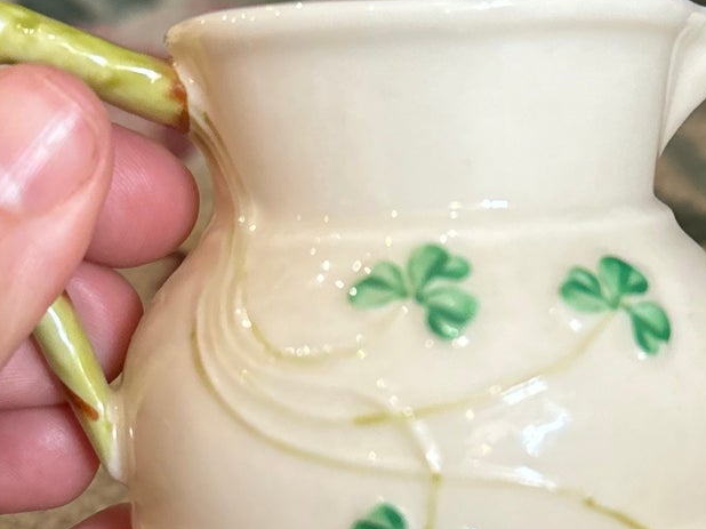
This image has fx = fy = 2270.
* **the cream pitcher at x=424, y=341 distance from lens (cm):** 23.6
